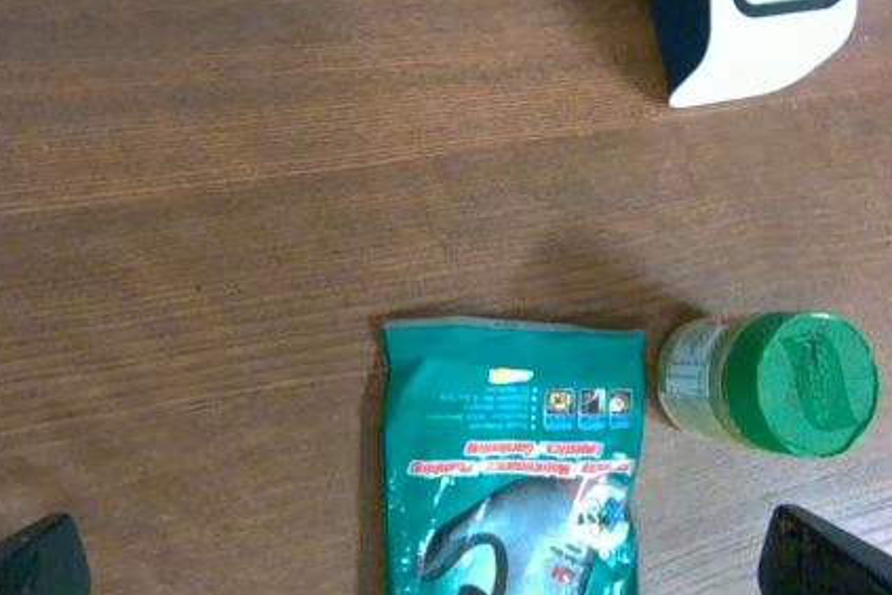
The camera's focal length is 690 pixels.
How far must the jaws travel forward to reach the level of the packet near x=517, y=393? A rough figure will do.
around 9 inches
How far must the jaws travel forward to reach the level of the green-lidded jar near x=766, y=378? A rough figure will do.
around 7 inches
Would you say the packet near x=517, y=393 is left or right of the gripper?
right
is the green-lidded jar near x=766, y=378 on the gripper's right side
yes
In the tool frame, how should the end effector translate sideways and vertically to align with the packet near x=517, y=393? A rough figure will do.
2 inches to the right, then 5 inches down
